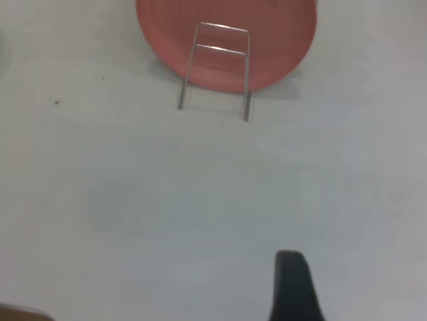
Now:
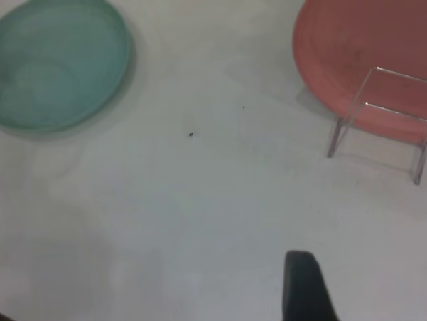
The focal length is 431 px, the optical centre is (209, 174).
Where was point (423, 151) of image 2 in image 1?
[247, 99]
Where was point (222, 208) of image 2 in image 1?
[94, 155]
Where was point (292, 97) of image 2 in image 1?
[144, 69]
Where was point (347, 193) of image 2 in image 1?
[196, 133]
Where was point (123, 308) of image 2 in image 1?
[6, 249]
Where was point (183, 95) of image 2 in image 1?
[48, 72]
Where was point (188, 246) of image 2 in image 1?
[66, 189]
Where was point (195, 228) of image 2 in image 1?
[70, 175]
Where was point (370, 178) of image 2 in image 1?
[212, 121]
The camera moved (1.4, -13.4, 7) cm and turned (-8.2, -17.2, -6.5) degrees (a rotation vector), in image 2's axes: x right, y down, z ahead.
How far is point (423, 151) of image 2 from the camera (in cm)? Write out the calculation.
Match in image 1: (247, 99)
Lens distortion: small
With the camera's turn undone = (247, 99) rotated by (8.2, 17.2, 6.5) degrees = (403, 37)
Disparity in y = 37 - 151 = -114 px
Pixels from centre = 37 - 174 = -137 px
Depth = (focal length * move down - pixels from centre * move ahead) / disparity = (431 * (-13.4) - (-137) * 7) / (-114) = (-5775.4 - (-959)) / (-114) = -4816.4 / (-114) = 42.2 cm
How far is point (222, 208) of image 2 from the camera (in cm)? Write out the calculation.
Match in image 1: (94, 155)
Lens distortion: small
With the camera's turn undone = (94, 155) rotated by (8.2, 17.2, 6.5) degrees = (231, 88)
Disparity in y = 88 - 208 = -120 px
Pixels from centre = 88 - 174 = -86 px
Depth = (focal length * move down - pixels from centre * move ahead) / disparity = (431 * (-13.4) - (-86) * 7) / (-120) = (-5775.4 - (-602)) / (-120) = -5173.4 / (-120) = 43.1 cm
